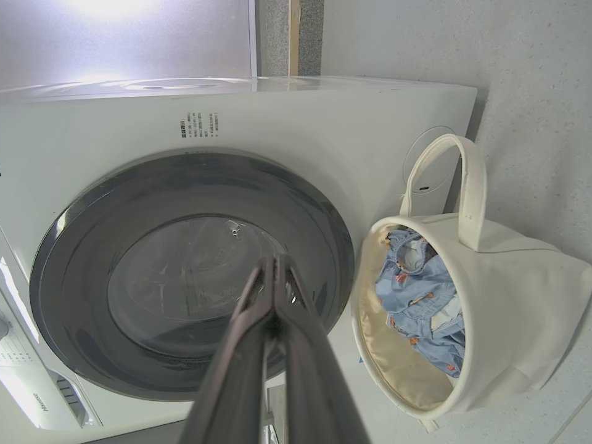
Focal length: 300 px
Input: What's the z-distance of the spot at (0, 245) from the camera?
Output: I'd say 362mm.
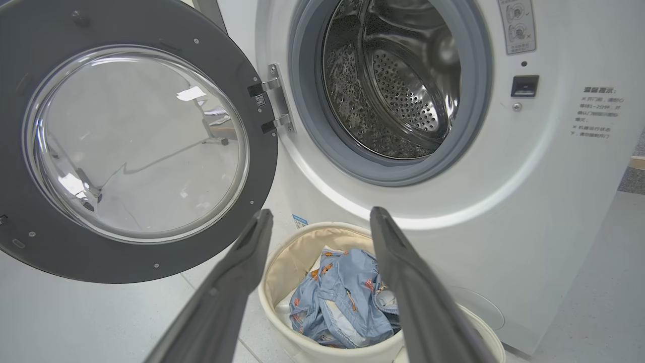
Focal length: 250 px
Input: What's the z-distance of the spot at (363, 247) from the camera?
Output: I'd say 509mm.
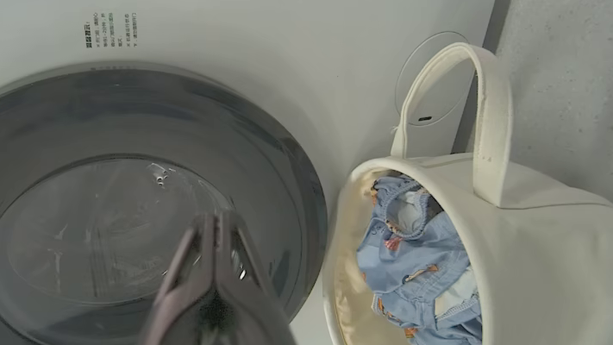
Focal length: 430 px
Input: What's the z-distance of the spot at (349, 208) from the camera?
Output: I'd say 541mm.
